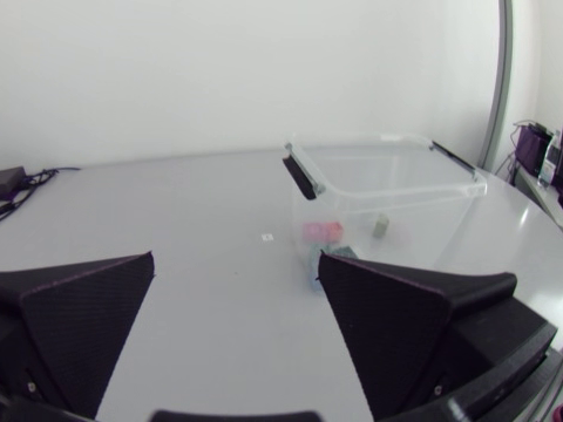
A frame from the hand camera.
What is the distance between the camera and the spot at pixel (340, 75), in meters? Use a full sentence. From the viewpoint of this photo, the spot at pixel (340, 75) is 0.719 meters away.
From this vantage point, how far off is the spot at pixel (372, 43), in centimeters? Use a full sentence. The spot at pixel (372, 43) has a depth from the camera of 68.5 centimeters.
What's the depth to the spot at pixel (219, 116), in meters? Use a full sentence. The spot at pixel (219, 116) sits 0.683 meters from the camera.
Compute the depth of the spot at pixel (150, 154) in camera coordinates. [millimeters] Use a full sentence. The distance between the lens and the spot at pixel (150, 154) is 675 millimeters.
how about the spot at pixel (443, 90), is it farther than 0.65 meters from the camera yes
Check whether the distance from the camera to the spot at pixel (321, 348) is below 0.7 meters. yes
